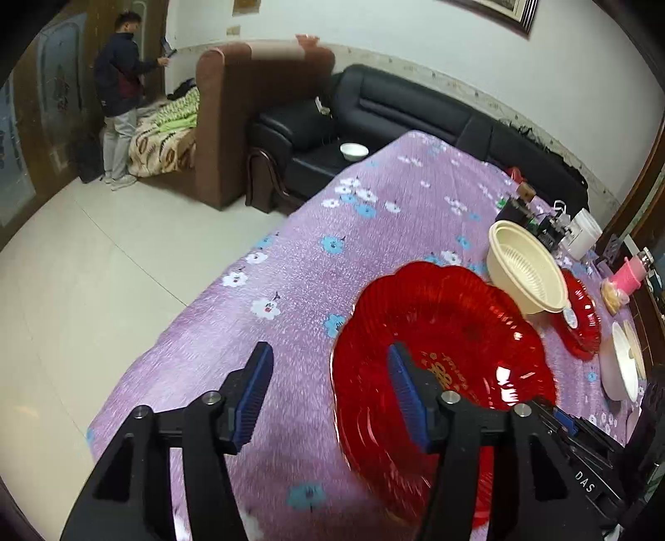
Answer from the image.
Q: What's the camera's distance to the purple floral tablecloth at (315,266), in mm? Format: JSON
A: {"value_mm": 224}
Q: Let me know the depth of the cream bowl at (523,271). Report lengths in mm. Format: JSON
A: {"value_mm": 298}
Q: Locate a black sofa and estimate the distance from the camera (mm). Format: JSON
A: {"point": [415, 112], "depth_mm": 1181}
